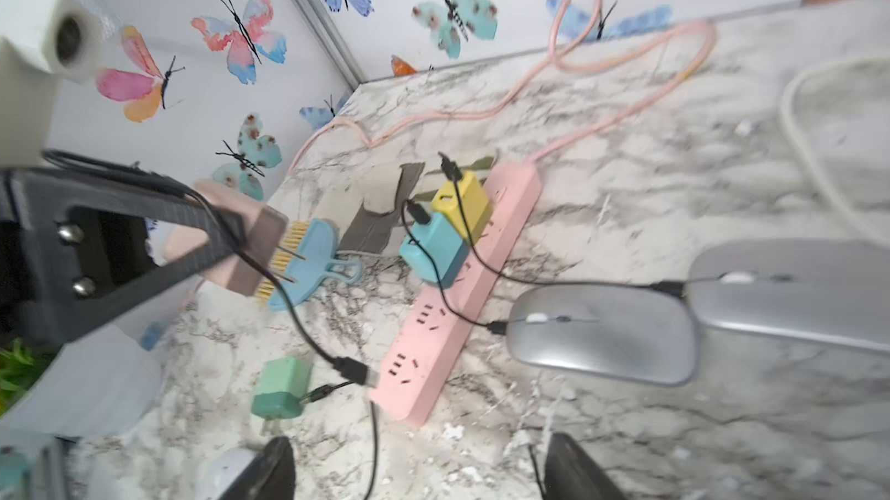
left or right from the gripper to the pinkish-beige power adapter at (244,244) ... Left
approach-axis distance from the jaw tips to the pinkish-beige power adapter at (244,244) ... 82 mm
